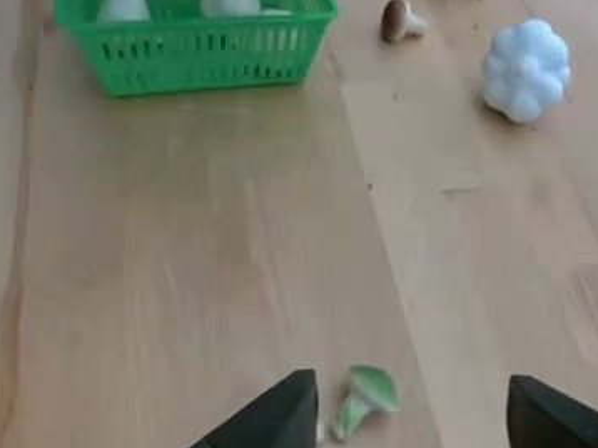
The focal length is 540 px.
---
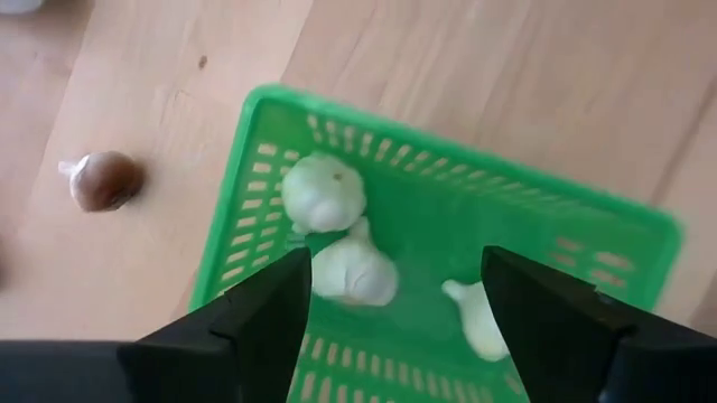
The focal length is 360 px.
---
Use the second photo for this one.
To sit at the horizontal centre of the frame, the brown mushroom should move right.
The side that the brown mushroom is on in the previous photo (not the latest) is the right.
